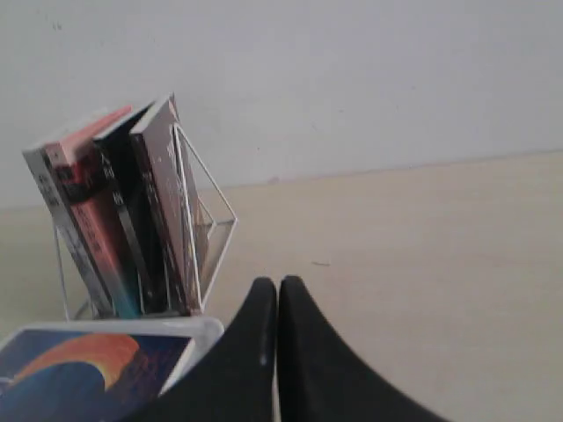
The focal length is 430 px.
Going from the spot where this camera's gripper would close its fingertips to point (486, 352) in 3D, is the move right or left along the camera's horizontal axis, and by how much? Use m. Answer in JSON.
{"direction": "right", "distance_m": 0.161}

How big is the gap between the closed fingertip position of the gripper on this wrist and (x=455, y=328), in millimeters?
299

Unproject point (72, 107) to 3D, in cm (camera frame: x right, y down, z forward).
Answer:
(-35.2, -14.4, 74.2)

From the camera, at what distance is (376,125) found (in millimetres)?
636

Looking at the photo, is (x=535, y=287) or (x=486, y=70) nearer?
(x=535, y=287)

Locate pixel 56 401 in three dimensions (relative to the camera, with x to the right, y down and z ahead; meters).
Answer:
(-0.190, 0.178, 0.372)

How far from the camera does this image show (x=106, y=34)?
0.665 meters

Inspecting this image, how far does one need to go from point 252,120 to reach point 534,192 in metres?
0.396

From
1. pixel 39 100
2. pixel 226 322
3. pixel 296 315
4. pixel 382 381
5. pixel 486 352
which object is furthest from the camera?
pixel 39 100

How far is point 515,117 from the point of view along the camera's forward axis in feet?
1.933

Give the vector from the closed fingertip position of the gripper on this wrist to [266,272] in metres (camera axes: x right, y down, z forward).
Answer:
(-0.014, 0.061, 0.378)

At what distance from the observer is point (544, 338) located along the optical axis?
0.340 meters

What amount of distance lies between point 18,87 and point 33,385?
1.794 ft

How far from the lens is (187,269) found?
1.461 ft

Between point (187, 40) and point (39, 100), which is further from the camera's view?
point (39, 100)

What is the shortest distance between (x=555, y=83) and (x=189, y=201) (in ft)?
1.582

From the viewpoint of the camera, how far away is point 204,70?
2.154 ft

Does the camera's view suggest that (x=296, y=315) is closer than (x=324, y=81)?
Yes

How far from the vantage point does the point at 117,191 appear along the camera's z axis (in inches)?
15.92

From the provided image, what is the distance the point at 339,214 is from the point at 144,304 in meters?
0.268

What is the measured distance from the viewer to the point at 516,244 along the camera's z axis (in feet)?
1.462

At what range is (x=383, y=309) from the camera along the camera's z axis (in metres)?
0.405

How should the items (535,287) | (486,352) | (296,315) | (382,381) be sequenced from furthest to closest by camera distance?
(535,287) > (486,352) > (296,315) > (382,381)

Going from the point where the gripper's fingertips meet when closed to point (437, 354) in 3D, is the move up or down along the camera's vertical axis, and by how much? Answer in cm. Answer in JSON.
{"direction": "down", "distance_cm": 9.7}

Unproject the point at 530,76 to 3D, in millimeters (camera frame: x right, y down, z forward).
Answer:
(322, -148, 561)

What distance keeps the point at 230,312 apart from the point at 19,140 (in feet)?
1.954

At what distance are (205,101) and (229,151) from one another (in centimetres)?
8.9
